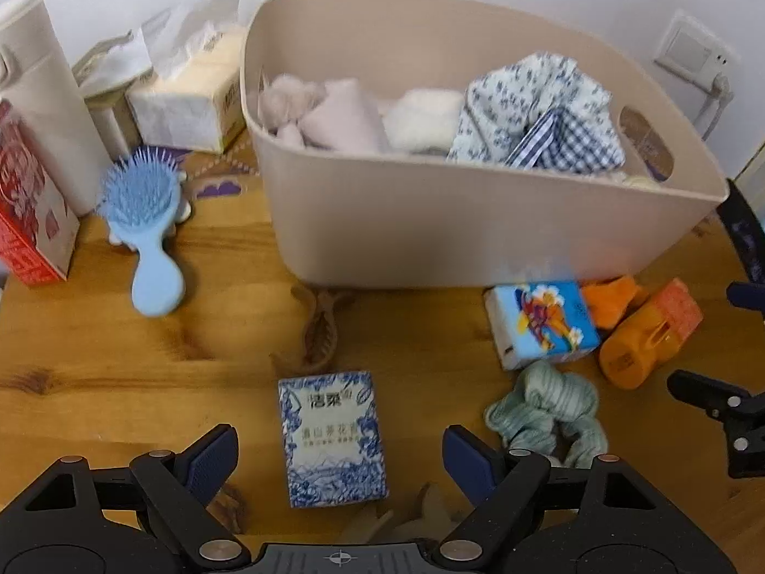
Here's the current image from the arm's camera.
To fit around the blue-and-white tissue pack located at (x=331, y=438), the fingers should spread 5 centimetres.
Between the wooden table located at (x=123, y=370) and the blue-and-white tissue pack located at (x=331, y=438), the distance is 13 centimetres.
